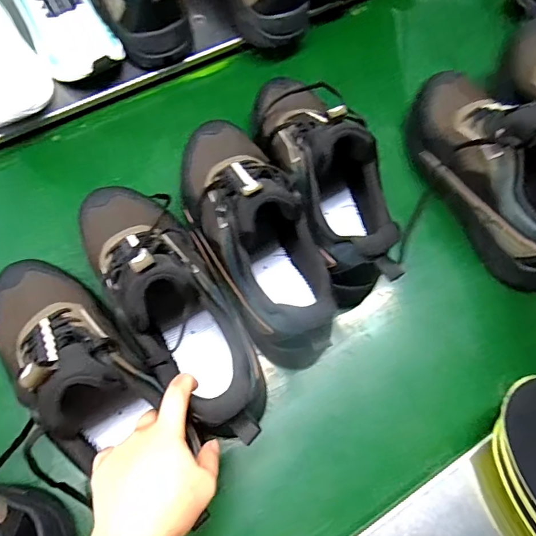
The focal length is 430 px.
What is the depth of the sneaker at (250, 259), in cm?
43.1
